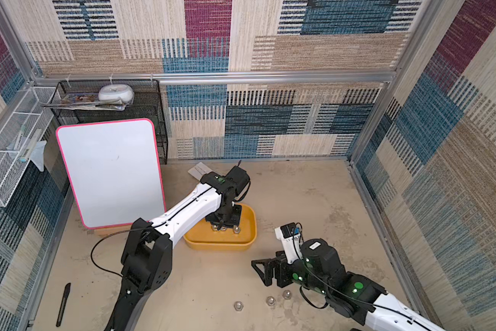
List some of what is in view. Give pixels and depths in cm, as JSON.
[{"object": "clear packet with card", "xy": [198, 171], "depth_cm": 118.0}, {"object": "magazine on shelf", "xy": [81, 100], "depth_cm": 93.4}, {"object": "black wire shelf rack", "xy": [148, 92], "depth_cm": 97.1}]
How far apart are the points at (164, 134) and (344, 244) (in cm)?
77.1
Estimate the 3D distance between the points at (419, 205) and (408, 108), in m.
0.311
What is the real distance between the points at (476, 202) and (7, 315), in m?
1.276
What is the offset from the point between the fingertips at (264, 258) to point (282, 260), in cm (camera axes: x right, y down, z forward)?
2.3, -2.1, -10.1
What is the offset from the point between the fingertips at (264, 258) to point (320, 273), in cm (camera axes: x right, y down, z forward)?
7.8, -1.5, -19.0
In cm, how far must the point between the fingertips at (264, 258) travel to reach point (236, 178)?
23.3
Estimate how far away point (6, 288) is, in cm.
82.2
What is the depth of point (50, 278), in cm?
92.1
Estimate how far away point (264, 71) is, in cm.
95.8
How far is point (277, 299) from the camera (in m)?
0.868
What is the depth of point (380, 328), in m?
0.526
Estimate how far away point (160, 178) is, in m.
0.915
